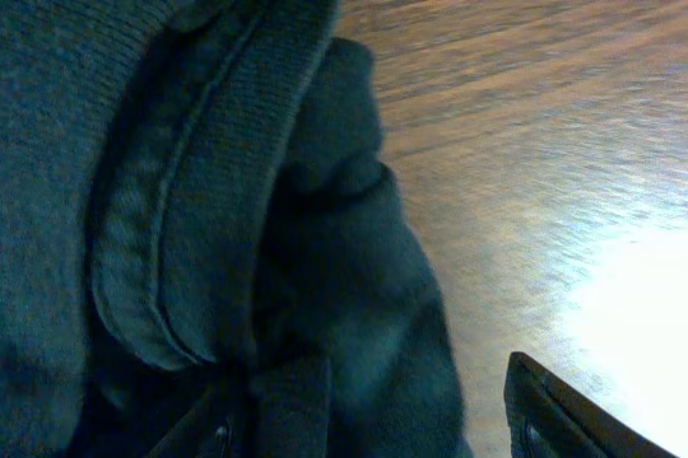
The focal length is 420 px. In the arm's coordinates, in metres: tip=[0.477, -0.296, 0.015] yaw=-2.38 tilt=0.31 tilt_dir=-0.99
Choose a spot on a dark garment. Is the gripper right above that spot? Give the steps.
Dark garment: at (195, 247)
Spot straight below the gripper: (375, 375)
Error right in the picture ≈ -0.037 m
Error up in the picture ≈ 0.031 m
Picture right, in the arm's axes = (cos(yaw), sin(yaw)) = (cos(-2.38), sin(-2.38)) = (-0.724, -0.690)
Picture up, in the arm's axes = (-sin(yaw), cos(yaw)) = (0.690, -0.724)
Move = error right × picture right + error up × picture up = -0.037 × (-0.724, -0.690) + 0.031 × (0.690, -0.724) = (0.048, 0.003) m
Target = tip + move = (0.477, -0.296) + (0.048, 0.003) = (0.525, -0.293) m
Length of the move = √(0.048² + 0.003²) = 0.048 m
Lined up (within 0.02 m)? 0.048 ≥ 0.02, so no
